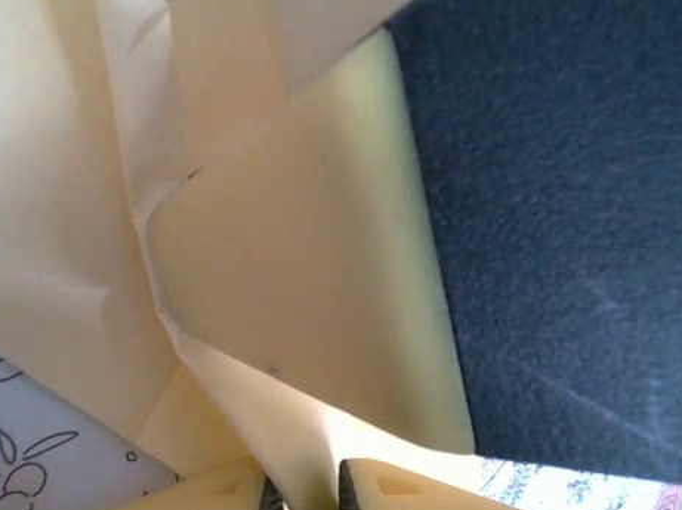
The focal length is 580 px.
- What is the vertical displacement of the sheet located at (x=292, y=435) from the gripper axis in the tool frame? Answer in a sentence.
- Measured in the wrist cam image, the sheet located at (x=292, y=435)'s vertical distance from the end effector's aim line is 0.009 m up.
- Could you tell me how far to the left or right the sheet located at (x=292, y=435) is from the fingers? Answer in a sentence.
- Seen from the wrist camera, the sheet located at (x=292, y=435) is offset from the fingertips by 0.003 m to the left.
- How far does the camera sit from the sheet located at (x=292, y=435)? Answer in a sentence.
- The sheet located at (x=292, y=435) is at a depth of 0.090 m.
